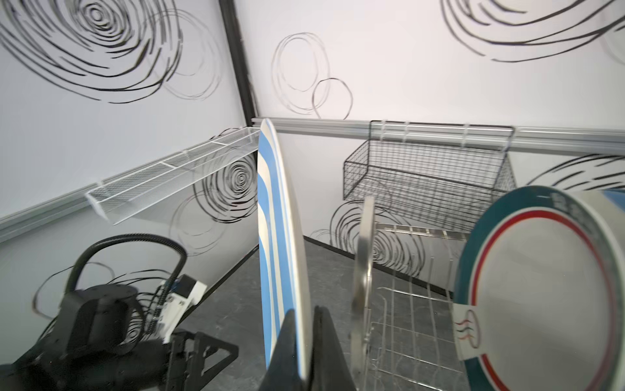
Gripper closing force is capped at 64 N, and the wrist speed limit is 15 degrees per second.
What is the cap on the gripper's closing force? The gripper's closing force is capped at 64 N.
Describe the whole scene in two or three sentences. A gripper at the bottom of the view is at a blue and white plate seen nearly edge-on, with more plates in a wire rack to the right. Behind them are white walls with dark swirling line patterns, a wire basket and a white wire shelf. Dark robotic equipment with a thick cable is at the lower left.
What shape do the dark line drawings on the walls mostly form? They mostly form loose, concentric rings or swirls.
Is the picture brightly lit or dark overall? The picture is brightly lit overall.
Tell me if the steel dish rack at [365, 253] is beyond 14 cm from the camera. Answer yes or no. Yes.
